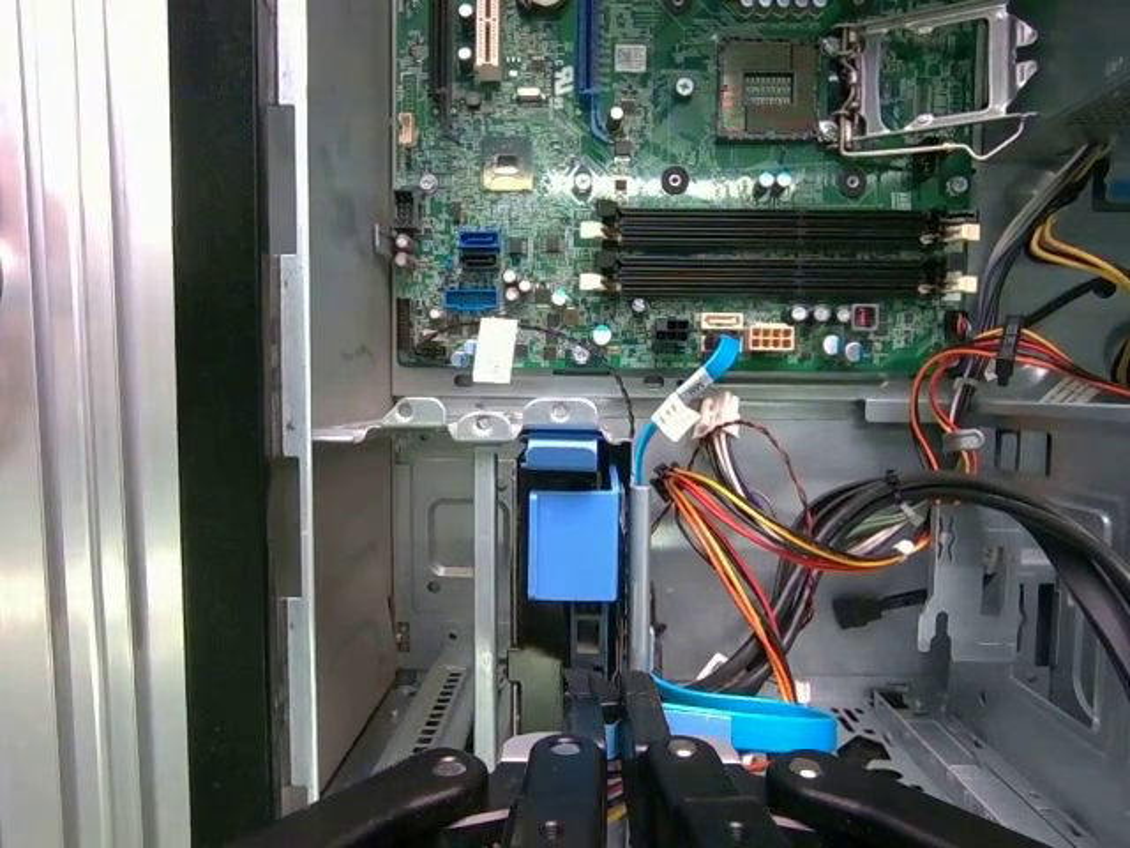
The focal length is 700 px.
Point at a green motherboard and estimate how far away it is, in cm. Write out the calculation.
Location: (622, 181)
Edges: (398, 187), (970, 187)
Size in the image = 970 - 398 = 572 px
Actual size ≈ 24.0 cm
Distance from the camera = focal length * actual size / size in the image = 700 * 24.0 / 572 = 29.4 cm
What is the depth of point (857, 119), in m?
0.287
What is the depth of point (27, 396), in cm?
32.6
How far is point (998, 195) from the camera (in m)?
0.301
